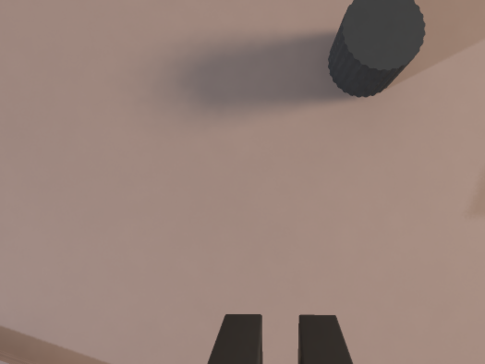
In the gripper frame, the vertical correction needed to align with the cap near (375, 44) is 6 cm up.
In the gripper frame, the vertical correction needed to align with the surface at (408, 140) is 3 cm up.
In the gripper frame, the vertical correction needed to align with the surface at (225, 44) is 6 cm up.
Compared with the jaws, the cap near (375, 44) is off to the right.
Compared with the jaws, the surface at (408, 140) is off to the right.
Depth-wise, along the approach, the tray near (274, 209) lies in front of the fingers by 6 cm.
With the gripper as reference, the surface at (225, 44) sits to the left.
